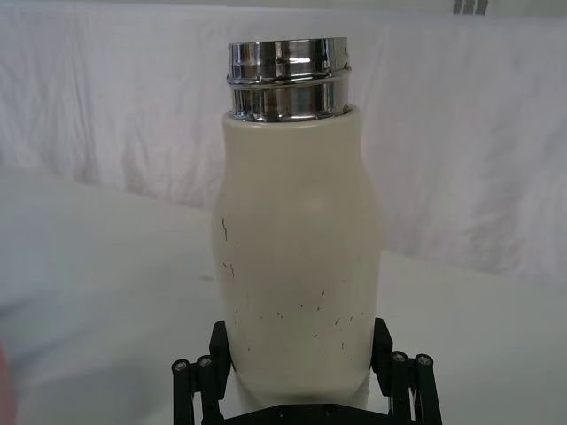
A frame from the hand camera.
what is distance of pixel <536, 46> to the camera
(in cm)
Pixel <536, 46> sits about 40.5 centimetres away.
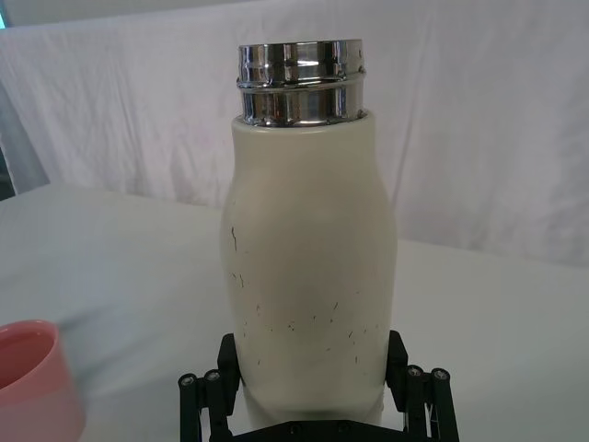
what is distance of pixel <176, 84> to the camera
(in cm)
Pixel <176, 84> sits about 62.0 centimetres away.
